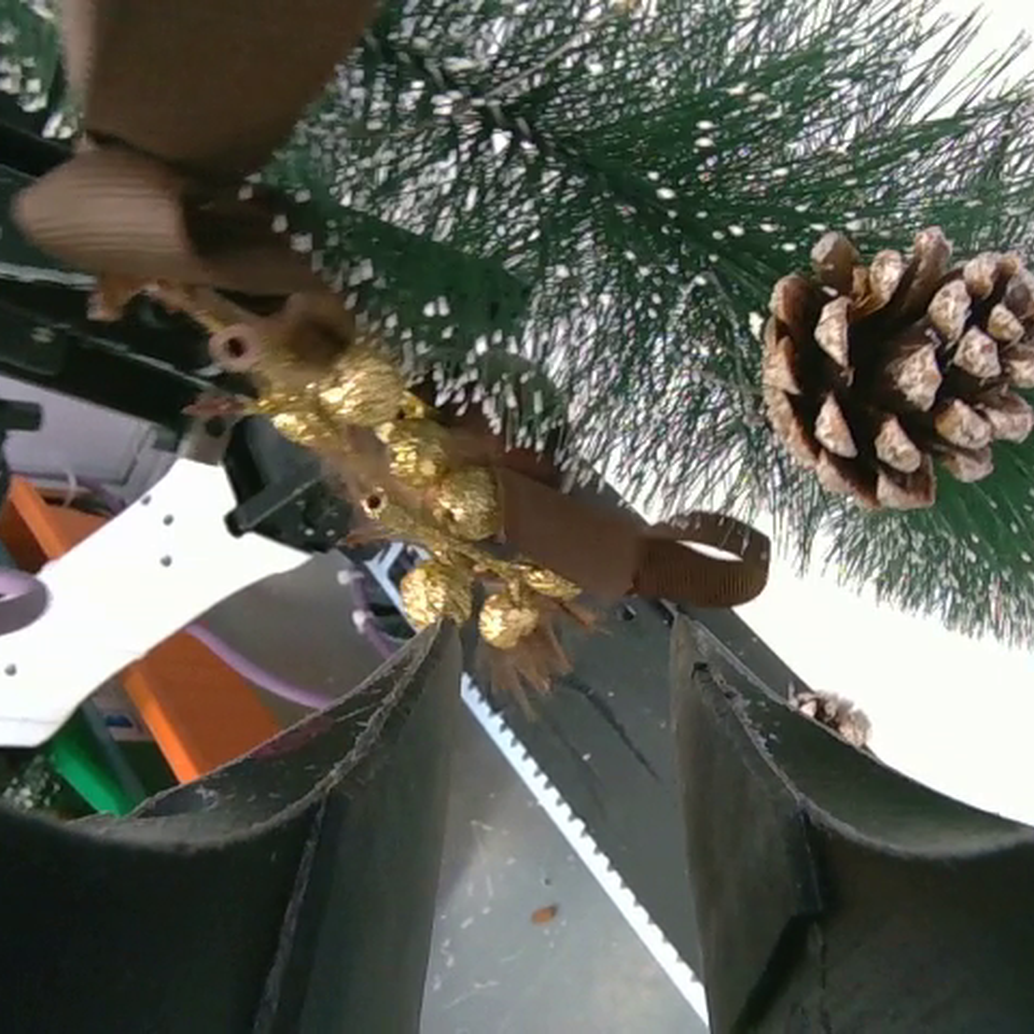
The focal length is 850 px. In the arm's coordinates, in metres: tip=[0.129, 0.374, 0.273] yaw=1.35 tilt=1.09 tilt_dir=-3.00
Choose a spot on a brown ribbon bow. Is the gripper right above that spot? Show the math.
Brown ribbon bow: pixel (192, 87)
Spot straight below the gripper: (907, 625)
Error right in the image: about -0.009 m
Error up in the image: about 0.069 m
Image right, in the arm's axes = (cos(yaw), sin(yaw)) = (cos(1.35), sin(1.35)) = (0.219, 0.976)
Image up, in the arm's axes = (-sin(yaw), cos(yaw)) = (-0.976, 0.219)
Move = error right * image right + error up * image up = -0.009 * (0.219, 0.976) + 0.069 * (-0.976, 0.219) = (-0.069, 0.006) m
New position = tip + move = (0.129, 0.374) + (-0.069, 0.006) = (0.060, 0.380) m
Distance to move = sqrt((-0.069)^2 + 0.006^2) = 0.069 m
Lined up (within 0.02 m)? 0.069 >= 0.02, so no
